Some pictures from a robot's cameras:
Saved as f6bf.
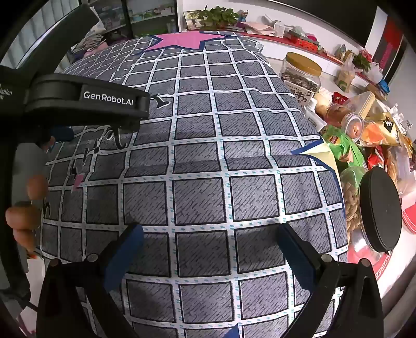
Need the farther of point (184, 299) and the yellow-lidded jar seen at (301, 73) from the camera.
the yellow-lidded jar seen at (301, 73)

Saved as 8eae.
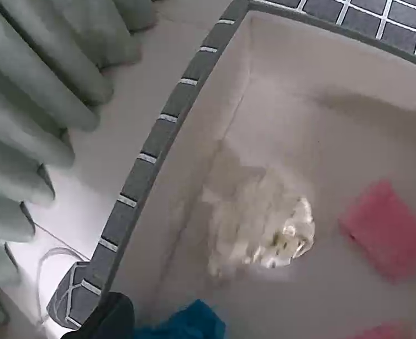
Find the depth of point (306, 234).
0.224 m

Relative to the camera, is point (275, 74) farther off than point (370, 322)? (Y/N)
Y

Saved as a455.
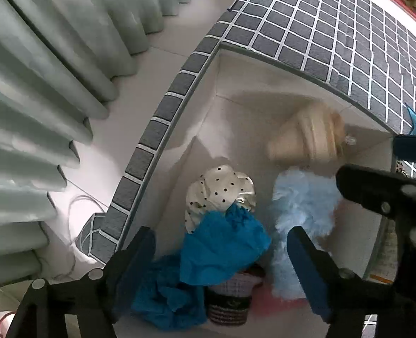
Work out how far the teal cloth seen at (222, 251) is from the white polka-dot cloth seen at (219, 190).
0.050 m

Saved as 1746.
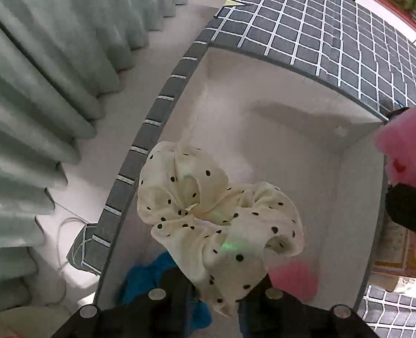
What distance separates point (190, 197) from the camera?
0.101 m

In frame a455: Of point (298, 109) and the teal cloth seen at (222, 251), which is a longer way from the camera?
point (298, 109)

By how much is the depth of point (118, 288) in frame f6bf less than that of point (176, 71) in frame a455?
0.788 m

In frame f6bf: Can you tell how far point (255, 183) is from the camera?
0.121 m

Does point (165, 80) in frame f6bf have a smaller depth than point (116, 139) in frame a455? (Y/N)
Y

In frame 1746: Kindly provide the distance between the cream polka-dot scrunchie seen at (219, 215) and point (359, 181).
0.191 m

